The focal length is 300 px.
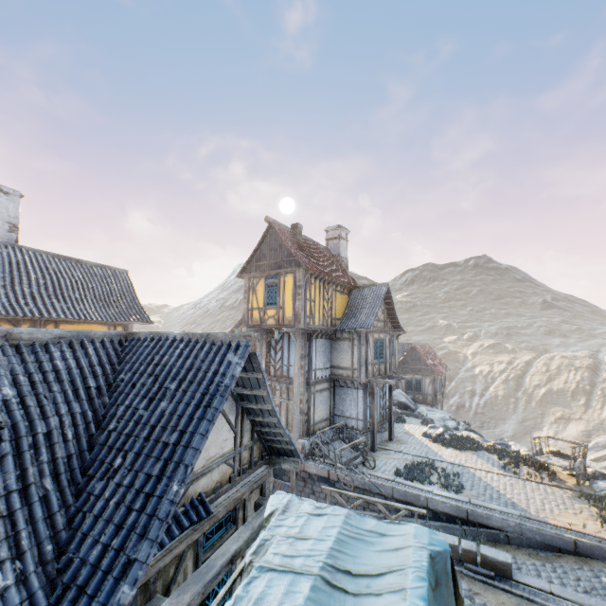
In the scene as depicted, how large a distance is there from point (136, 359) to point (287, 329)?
10118 millimetres

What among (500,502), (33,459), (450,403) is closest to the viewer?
(33,459)

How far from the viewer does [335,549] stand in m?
4.80

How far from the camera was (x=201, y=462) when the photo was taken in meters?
5.29

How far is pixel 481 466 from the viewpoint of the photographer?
51.7 ft

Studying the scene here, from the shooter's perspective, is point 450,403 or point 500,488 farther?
point 450,403

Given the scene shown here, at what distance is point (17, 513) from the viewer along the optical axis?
3469mm

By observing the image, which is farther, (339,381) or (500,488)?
(339,381)

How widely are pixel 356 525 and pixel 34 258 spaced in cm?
1584

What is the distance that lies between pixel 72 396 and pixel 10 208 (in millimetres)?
13009

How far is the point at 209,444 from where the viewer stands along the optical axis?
5.50m

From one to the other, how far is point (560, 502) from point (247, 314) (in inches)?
643

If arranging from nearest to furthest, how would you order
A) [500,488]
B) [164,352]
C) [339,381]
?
[164,352], [500,488], [339,381]

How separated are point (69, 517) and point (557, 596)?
439 inches

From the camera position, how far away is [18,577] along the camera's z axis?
316 centimetres

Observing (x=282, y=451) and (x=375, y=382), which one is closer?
(x=282, y=451)

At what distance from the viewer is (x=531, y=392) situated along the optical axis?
165 ft

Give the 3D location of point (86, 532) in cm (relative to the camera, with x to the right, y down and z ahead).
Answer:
(-258, 274, 362)

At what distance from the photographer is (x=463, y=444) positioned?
723 inches

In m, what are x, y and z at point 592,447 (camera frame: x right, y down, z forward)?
(35.47, 17.71, 37.16)

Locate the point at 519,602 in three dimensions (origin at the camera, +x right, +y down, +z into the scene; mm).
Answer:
(5397, 7476, 7559)

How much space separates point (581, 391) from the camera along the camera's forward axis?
47.0m

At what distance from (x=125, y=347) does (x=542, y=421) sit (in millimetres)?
56991
